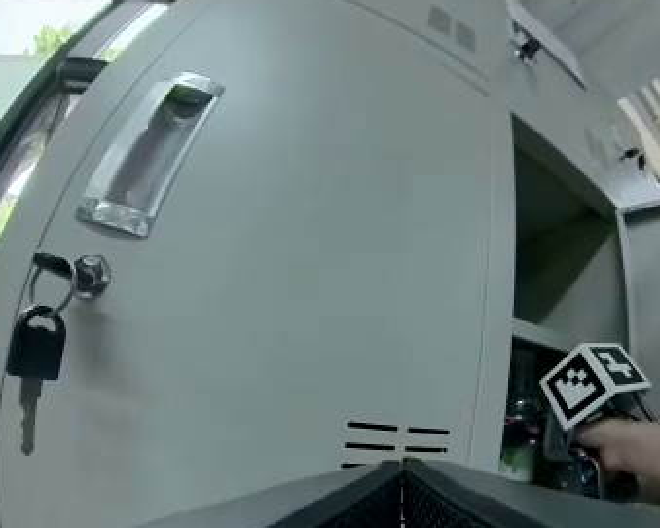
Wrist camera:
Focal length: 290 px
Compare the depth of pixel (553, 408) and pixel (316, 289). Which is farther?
Pixel (553, 408)
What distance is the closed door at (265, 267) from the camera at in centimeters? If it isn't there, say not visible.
15.2 cm
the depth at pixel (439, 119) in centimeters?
22.6 cm
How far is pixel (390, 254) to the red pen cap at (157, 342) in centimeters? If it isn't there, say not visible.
not visible
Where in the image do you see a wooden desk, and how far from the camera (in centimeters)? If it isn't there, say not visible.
not visible
